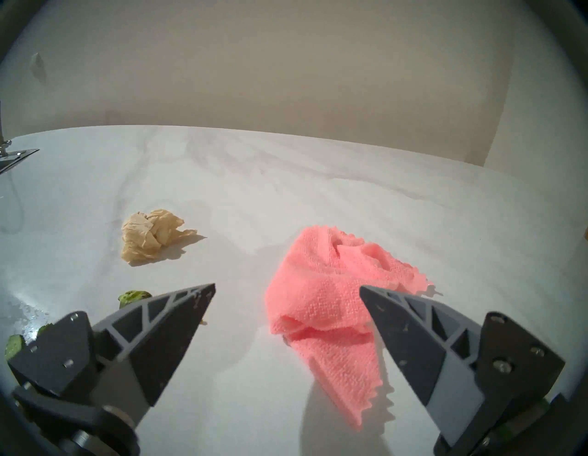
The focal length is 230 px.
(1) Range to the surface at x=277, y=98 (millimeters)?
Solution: 790 millimeters.
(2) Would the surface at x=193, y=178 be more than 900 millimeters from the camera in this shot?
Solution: No.
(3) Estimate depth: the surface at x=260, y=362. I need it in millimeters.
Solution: 143 millimeters.
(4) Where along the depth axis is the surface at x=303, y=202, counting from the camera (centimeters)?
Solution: 33.7 centimeters.
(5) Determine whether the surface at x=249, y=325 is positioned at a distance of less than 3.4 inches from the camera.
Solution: No.
